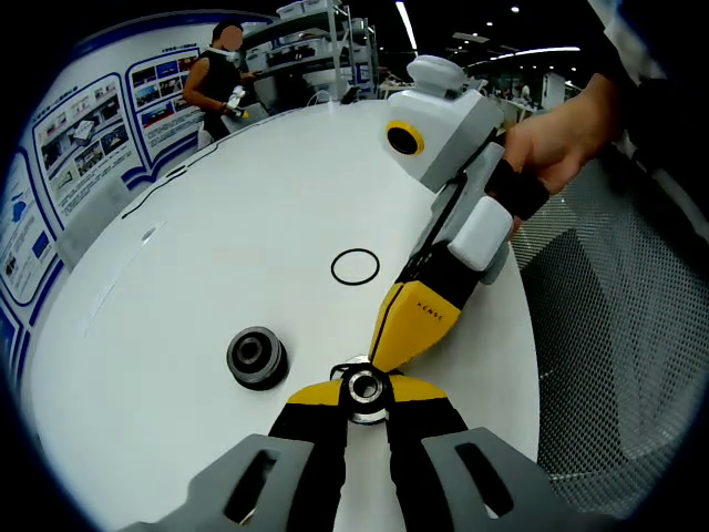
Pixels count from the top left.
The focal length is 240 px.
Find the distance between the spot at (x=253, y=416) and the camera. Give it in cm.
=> 12.4 centimetres
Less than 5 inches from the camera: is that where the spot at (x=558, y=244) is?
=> nope
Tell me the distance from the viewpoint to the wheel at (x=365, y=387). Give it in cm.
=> 12.0 centimetres
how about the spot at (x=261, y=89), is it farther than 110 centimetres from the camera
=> yep
